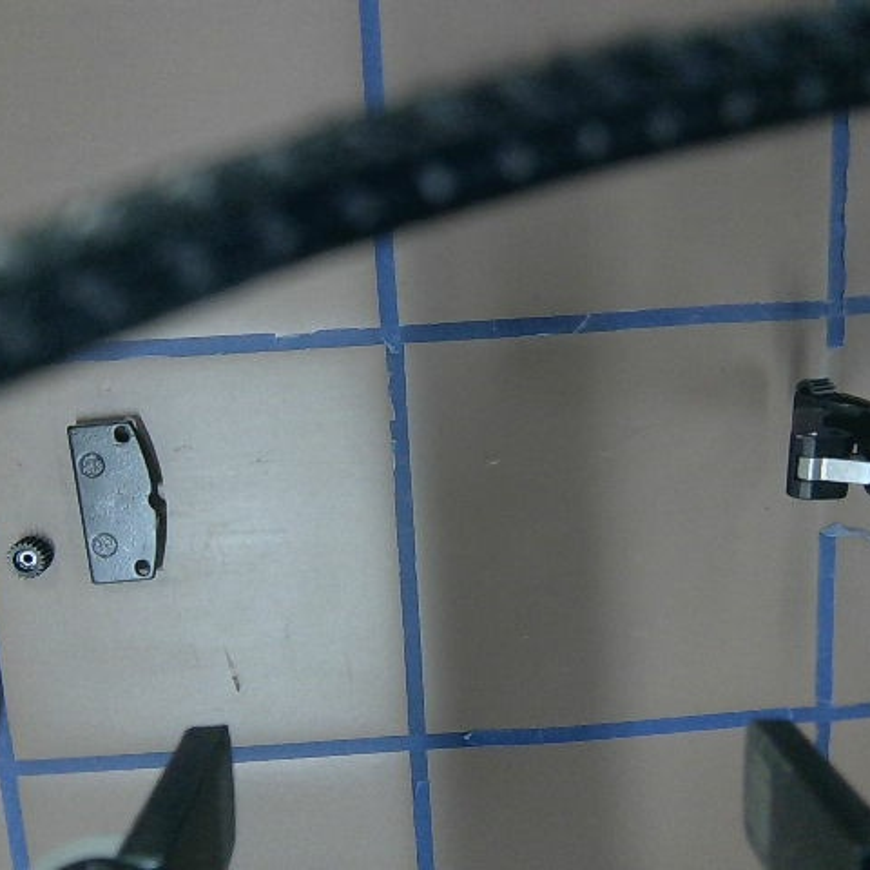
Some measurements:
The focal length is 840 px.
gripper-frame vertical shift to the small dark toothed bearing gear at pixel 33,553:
down: 0.040 metres
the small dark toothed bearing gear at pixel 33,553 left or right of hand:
left
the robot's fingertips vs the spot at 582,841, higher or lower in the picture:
higher
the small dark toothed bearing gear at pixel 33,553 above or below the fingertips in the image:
above
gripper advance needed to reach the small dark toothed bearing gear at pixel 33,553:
0.297 metres
